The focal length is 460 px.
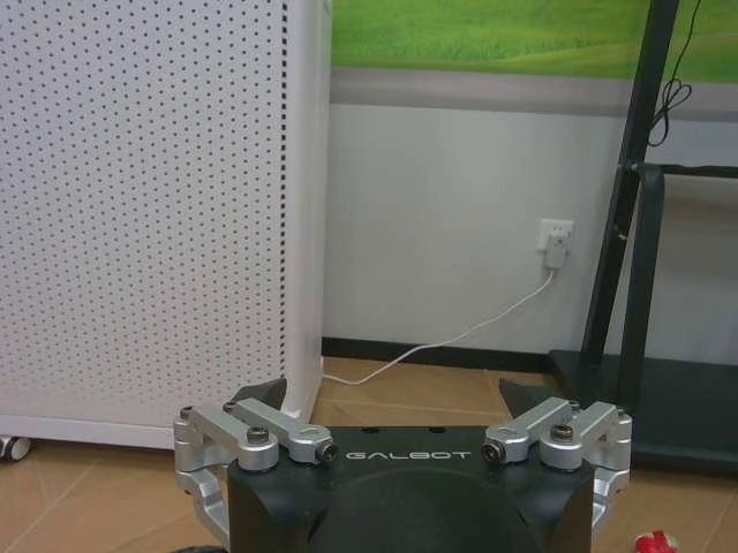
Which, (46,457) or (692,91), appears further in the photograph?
(692,91)

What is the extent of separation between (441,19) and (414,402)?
0.914 m

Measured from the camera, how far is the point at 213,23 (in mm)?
607

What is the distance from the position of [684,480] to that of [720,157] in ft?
2.491

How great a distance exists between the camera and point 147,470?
820 mm

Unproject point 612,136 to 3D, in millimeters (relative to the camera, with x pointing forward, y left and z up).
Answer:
(1103, -594, 354)

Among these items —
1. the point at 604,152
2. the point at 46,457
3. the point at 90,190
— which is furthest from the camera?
the point at 604,152

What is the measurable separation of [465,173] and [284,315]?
660 millimetres

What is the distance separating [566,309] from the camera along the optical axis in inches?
48.45

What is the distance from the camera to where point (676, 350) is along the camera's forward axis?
4.042 ft

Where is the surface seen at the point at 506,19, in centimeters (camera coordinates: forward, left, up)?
(105.0, -31.9, 61.1)

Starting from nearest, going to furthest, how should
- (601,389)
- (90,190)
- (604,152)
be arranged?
(90,190) → (601,389) → (604,152)

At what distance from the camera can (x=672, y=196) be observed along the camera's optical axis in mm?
1122

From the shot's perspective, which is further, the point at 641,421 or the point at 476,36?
the point at 476,36

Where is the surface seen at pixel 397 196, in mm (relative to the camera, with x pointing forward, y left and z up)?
(1181, -71, 221)

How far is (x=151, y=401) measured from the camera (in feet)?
2.522

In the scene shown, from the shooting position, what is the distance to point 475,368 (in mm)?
1285

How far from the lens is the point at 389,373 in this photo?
123.0cm

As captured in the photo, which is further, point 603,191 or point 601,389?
point 603,191

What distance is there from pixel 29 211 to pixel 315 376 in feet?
1.913

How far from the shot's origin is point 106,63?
62.8cm

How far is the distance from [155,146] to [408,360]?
2.854ft

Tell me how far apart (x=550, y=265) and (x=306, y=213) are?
0.733 m
